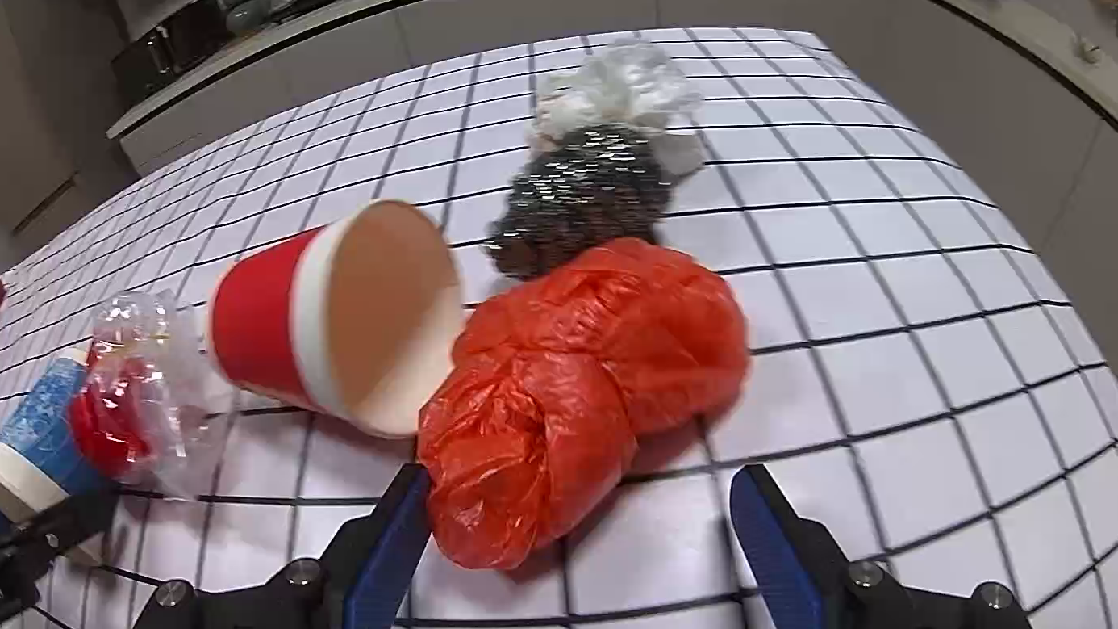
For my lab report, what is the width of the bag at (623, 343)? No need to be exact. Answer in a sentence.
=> It measures about 57 mm.
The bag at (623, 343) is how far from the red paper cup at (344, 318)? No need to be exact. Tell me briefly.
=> roughly 71 mm
